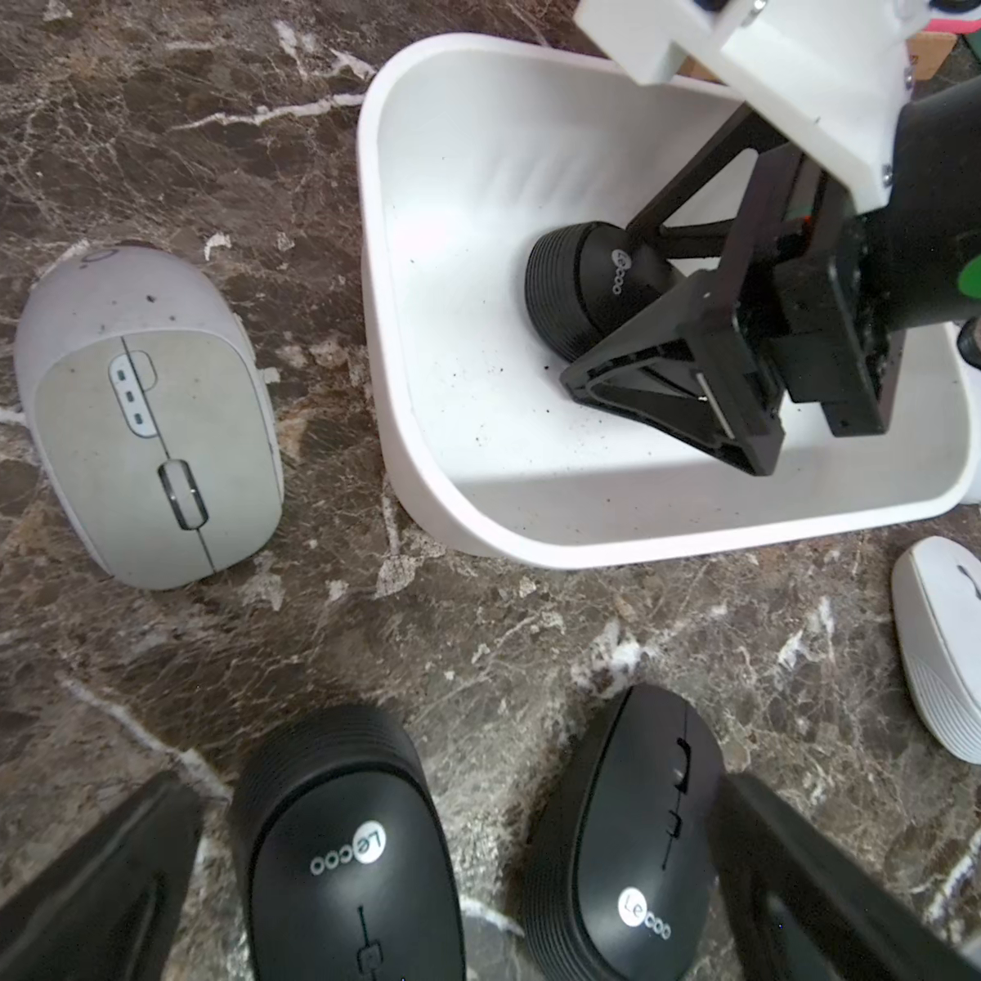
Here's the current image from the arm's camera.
Q1. Relative to my fingertips, how far to the side is the grey mouse at column 150, row 415, in inches?
A1. left 3.3

Q2. Relative to my fingertips, how far to the side is the black mouse at column 587, row 280, in inches?
A2. right 2.0

Q3. Relative to my fingertips, how far to the side is the storage box at column 376, row 254, in inches?
A3. left 0.8

